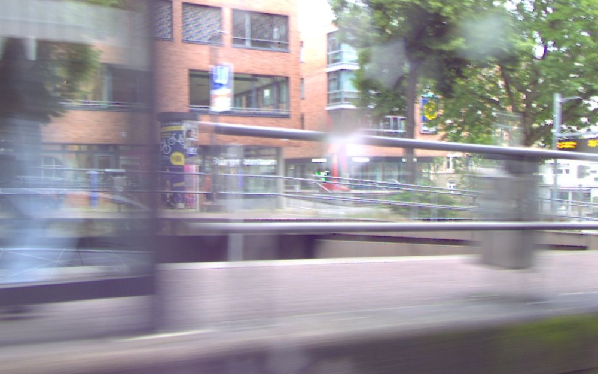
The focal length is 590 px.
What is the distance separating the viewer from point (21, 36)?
7.16 ft

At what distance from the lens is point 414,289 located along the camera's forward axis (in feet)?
14.8

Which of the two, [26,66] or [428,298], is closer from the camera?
[26,66]

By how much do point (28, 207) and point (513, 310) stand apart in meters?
2.84

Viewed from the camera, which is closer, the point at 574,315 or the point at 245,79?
the point at 574,315

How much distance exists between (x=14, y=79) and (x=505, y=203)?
291cm

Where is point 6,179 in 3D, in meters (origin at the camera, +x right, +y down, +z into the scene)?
(-1.41, -0.04, 2.70)

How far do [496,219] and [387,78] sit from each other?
2108 centimetres

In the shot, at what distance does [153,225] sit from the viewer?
239cm

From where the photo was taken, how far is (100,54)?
7.73 feet

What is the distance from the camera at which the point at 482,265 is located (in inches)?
152

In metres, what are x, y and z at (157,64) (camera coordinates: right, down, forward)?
(-0.59, -0.49, 2.42)

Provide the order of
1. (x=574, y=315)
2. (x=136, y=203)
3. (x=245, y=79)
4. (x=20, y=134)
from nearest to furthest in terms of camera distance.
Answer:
1. (x=136, y=203)
2. (x=20, y=134)
3. (x=574, y=315)
4. (x=245, y=79)

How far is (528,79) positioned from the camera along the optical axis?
29149mm

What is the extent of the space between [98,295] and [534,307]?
110 inches

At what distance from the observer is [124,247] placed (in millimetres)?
2363

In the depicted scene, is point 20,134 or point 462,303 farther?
point 462,303

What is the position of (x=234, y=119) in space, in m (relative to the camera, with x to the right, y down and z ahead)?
(-3.51, -3.44, 31.30)

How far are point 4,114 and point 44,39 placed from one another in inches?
28.5

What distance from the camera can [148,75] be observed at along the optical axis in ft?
7.95

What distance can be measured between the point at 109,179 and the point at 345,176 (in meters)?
51.5

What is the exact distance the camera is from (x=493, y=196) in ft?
12.5

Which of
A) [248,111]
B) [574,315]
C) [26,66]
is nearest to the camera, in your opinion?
[26,66]
